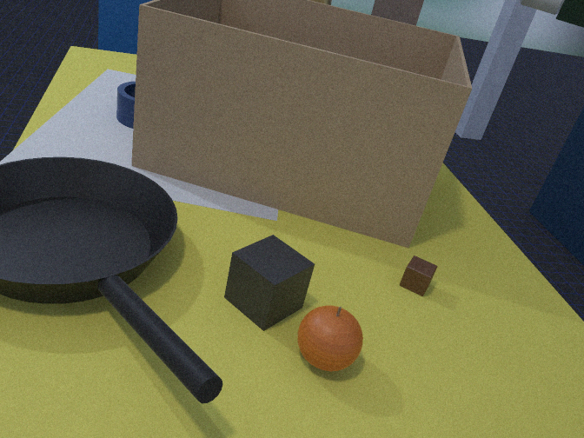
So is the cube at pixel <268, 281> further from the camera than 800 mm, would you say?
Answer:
no
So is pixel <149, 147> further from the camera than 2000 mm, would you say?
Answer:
no
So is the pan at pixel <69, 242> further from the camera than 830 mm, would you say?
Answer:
no
